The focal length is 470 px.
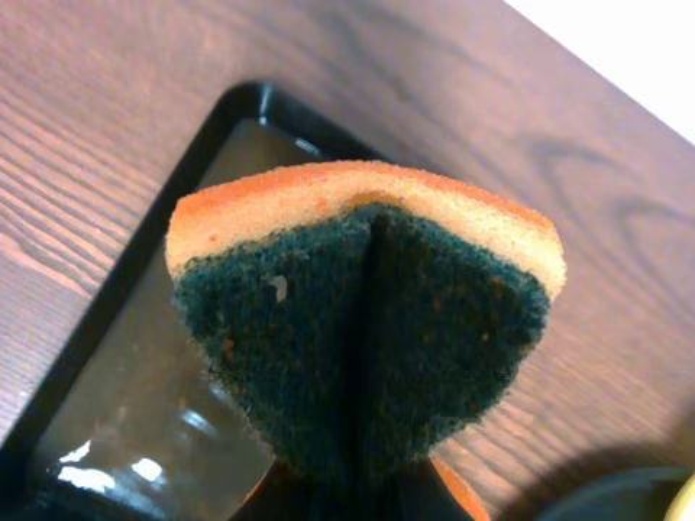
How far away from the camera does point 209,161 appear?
296 millimetres

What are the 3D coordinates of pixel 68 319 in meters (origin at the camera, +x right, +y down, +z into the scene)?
(-0.163, 0.034, 0.274)

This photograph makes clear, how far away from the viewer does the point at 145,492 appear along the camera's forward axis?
0.273m

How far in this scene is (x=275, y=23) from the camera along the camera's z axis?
0.323 metres

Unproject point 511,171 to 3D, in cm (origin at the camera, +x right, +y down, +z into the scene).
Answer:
(12.6, -6.8, 35.9)

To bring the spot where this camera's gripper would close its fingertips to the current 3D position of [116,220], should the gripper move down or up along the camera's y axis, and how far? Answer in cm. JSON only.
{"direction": "up", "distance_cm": 5.8}

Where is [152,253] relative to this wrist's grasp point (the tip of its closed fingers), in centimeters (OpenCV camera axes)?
(-11.6, -3.8, 18.7)

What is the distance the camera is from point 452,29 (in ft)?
1.174

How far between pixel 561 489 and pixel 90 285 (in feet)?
1.162

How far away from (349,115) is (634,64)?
22.9cm

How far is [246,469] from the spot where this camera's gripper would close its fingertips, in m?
0.224

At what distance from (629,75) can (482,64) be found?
0.407ft

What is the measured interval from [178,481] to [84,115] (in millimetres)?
228

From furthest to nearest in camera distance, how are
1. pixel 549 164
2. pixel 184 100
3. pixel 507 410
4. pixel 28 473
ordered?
pixel 549 164 > pixel 507 410 > pixel 184 100 > pixel 28 473

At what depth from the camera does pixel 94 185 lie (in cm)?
28.4

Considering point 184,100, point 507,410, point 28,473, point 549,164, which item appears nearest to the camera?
point 28,473

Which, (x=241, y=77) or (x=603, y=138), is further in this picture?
(x=603, y=138)

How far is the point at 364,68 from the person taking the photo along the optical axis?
336 millimetres

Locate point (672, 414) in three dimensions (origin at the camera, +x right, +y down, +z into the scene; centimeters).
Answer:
(26.5, 12.6, 37.7)

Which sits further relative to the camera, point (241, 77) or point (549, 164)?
point (549, 164)

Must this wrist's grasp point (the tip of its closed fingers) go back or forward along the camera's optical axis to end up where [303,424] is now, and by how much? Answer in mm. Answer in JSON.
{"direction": "back", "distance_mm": 32}

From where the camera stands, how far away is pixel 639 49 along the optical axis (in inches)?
13.53

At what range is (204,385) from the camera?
11.30 inches

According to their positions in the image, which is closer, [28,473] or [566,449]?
[28,473]

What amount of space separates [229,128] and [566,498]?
0.355m

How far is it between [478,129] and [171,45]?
0.731 ft

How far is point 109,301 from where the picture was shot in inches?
10.26
